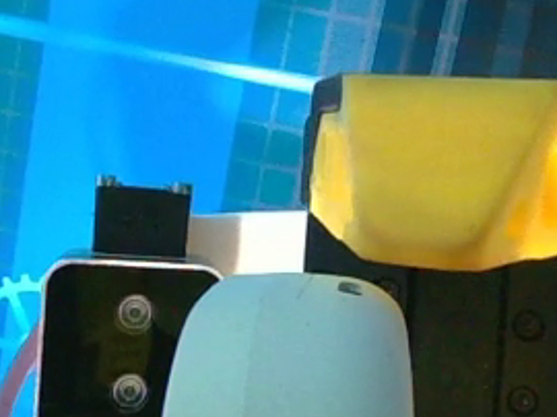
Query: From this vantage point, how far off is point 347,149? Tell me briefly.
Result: Depth: 116 millimeters.
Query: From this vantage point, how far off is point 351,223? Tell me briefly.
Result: Depth: 109 millimeters.
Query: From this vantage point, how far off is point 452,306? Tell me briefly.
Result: Depth: 172 millimeters.
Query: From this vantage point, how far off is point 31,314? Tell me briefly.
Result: Depth: 799 millimeters.
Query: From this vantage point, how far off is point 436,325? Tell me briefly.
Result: Depth: 173 millimeters.
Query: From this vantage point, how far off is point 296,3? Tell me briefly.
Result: Depth: 720 millimeters.
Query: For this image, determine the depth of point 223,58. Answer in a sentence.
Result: The camera is 734 millimeters from point 223,58.
